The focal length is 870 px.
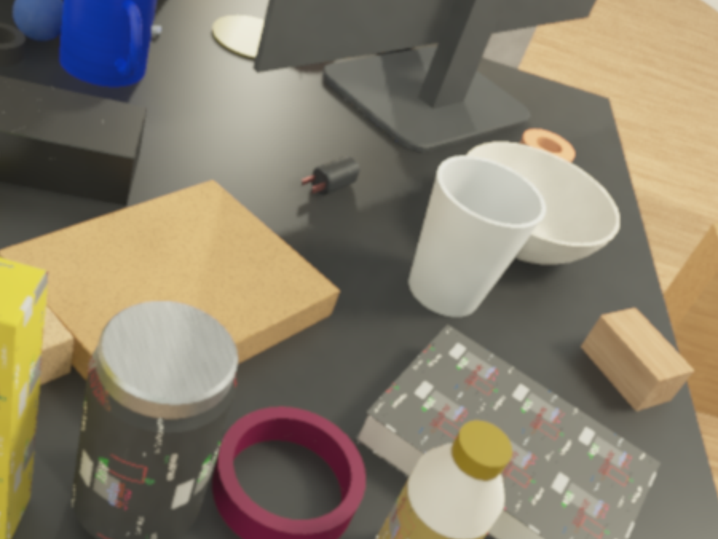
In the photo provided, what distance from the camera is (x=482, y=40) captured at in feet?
3.134

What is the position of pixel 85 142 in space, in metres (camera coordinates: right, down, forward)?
(-0.217, -0.100, 0.681)

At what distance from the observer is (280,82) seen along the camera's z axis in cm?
94.5

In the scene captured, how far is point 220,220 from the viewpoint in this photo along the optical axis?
2.271 feet

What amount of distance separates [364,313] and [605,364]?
8.21 inches

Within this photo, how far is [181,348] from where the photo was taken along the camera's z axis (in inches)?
17.13

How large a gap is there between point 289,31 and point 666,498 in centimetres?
49.9

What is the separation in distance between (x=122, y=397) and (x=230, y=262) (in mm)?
255

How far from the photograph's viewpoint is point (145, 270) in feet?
2.051

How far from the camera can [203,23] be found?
996 millimetres

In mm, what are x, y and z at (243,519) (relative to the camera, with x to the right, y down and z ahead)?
(-68, 147, 508)

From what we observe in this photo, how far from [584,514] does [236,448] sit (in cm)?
23.2

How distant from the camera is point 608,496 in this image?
0.589 metres

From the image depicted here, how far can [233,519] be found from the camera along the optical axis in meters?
0.515

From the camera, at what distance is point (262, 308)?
2.069ft

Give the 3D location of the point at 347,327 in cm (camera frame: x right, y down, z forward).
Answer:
(-1.0, 4.6, 68.3)
